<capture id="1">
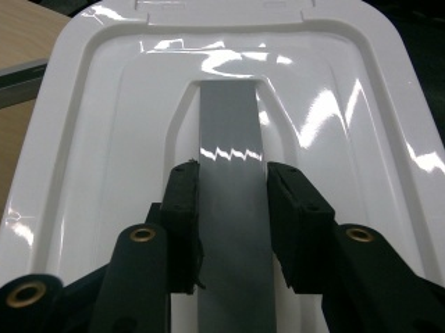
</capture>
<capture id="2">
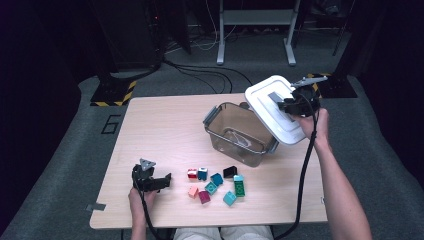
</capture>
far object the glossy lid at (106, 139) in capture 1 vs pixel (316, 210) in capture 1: the glossy lid at (106, 139) in capture 1
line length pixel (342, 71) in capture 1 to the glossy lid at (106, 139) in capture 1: 12 centimetres
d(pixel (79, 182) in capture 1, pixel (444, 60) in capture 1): 198 centimetres
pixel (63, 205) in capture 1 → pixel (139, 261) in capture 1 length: 7 centimetres
